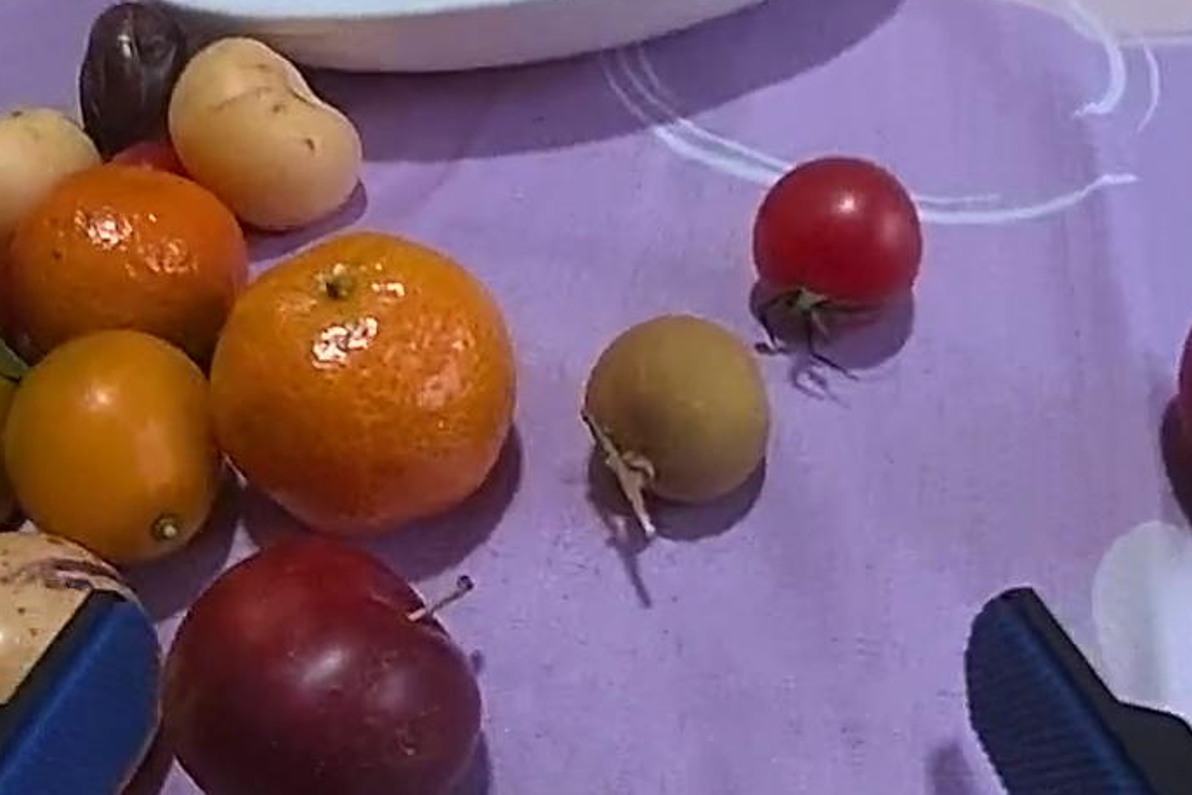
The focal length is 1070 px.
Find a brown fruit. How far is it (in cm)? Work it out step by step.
Location: (675, 407)
Edges: (646, 322), (710, 505)
Size in the image = √((710 - 646)² + (505 - 322)²) = 194 px
Actual size ≈ 3.0 cm
Distance from the camera = focal length · actual size / size in the image = 1070 · 3.0 / 194 = 16.5 cm
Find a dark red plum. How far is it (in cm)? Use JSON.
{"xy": [325, 684], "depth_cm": 11.6}
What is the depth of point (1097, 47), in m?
0.251
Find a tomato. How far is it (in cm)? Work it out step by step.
Location: (837, 233)
Edges: (753, 244), (920, 225)
Size in the image = √((920 - 753)² + (244 - 225)²) = 168 px
Actual size ≈ 3.0 cm
Distance from the camera = focal length · actual size / size in the image = 1070 · 3.0 / 168 = 19.1 cm
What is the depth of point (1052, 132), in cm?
22.5
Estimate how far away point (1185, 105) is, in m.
0.229
